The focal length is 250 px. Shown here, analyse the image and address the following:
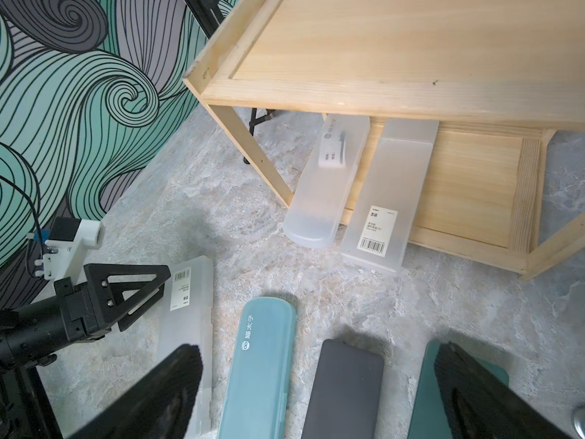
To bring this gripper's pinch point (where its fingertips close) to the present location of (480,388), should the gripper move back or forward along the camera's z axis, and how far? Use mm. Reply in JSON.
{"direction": "back", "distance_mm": 26}

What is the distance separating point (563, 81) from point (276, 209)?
33.1 centimetres

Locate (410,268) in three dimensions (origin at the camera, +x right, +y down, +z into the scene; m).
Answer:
(0.146, 0.056, 0.292)

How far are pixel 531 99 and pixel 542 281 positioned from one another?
0.228m

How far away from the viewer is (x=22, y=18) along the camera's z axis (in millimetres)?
433

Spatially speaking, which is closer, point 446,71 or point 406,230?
point 446,71

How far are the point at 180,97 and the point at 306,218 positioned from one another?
0.517 metres

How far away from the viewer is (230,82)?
7.82 inches

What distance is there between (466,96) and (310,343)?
0.918ft

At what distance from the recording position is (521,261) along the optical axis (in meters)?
0.235

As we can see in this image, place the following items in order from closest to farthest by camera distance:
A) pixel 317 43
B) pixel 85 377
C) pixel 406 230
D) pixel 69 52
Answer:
pixel 317 43, pixel 406 230, pixel 85 377, pixel 69 52

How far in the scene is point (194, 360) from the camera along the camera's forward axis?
10.1 centimetres

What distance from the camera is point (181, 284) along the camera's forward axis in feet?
1.300

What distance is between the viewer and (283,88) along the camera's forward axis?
0.173 metres

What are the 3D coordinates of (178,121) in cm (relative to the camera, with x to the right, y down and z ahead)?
(-28.5, -23.3, 65.0)

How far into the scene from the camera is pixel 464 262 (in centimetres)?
27.3

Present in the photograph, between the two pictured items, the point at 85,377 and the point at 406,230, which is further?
the point at 85,377

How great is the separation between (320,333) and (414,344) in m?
0.108

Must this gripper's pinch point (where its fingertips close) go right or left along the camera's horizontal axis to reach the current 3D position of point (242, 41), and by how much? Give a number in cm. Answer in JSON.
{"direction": "left", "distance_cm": 5.1}

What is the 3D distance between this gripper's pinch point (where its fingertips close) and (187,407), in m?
0.052

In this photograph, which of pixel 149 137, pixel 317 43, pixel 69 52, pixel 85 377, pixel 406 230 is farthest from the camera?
pixel 149 137

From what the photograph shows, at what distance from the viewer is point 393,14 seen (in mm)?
165

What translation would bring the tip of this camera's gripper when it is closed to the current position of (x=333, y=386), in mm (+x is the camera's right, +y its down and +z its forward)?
(35, 111, 158)

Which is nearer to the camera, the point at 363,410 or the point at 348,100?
the point at 348,100

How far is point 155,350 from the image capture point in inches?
15.04

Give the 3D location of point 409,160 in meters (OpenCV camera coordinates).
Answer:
(0.148, -0.069, 0.297)

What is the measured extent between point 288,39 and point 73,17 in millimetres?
519
